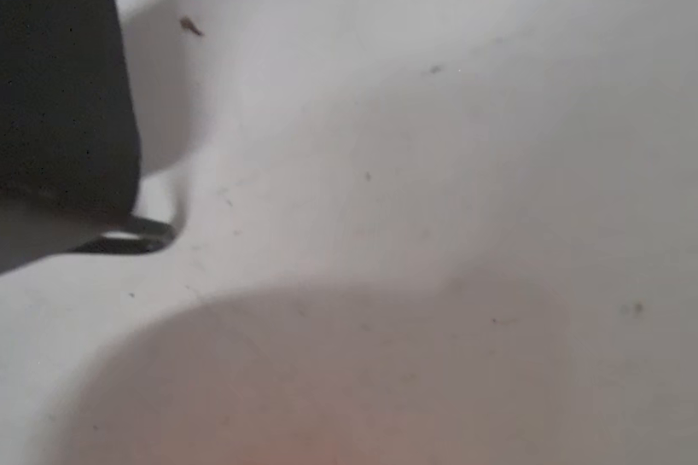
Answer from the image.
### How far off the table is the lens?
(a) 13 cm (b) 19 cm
(a)

